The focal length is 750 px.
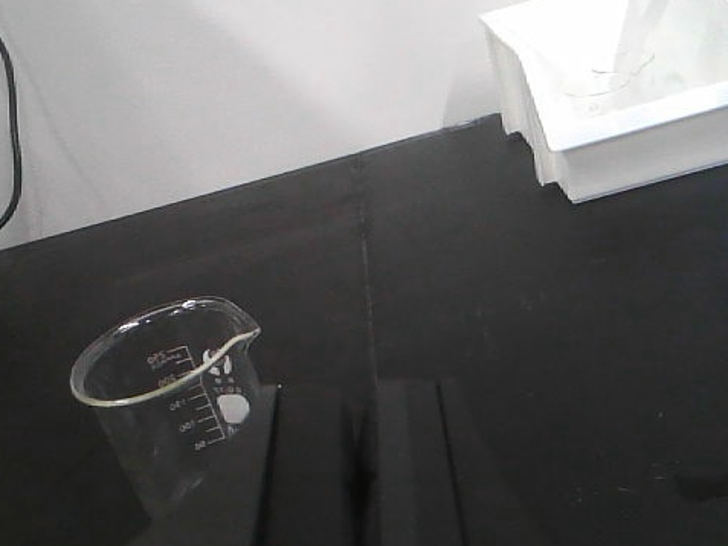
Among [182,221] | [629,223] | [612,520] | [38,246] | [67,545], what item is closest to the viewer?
[612,520]

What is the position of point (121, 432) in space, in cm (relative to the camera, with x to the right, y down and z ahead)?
(-10.1, 6.7, 31.7)

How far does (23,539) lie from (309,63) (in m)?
0.523

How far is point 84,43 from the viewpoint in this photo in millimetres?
749

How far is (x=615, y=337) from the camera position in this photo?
409 mm

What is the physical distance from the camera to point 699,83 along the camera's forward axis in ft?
1.851

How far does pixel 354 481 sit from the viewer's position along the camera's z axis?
0.093 m

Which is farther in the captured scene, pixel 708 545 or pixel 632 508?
pixel 632 508

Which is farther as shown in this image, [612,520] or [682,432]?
[682,432]

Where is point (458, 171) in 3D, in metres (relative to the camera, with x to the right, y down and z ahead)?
(0.086, -0.092, 0.678)

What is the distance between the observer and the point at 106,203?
2.719ft

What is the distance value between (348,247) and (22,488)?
0.934ft

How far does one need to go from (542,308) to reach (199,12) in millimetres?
483

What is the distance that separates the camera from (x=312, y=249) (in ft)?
2.028

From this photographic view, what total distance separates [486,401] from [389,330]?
102 mm

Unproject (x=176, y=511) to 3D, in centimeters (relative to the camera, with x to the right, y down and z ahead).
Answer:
(-2.1, 2.6, 8.4)

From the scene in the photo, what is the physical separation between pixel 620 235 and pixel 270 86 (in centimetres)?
41.8

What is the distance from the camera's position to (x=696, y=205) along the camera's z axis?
1.668ft

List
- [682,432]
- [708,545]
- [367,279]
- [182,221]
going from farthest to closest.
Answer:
1. [182,221]
2. [367,279]
3. [682,432]
4. [708,545]

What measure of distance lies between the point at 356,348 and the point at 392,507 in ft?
1.268

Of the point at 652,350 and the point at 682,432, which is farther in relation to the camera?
the point at 652,350

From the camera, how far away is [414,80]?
0.776 metres

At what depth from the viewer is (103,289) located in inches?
26.36
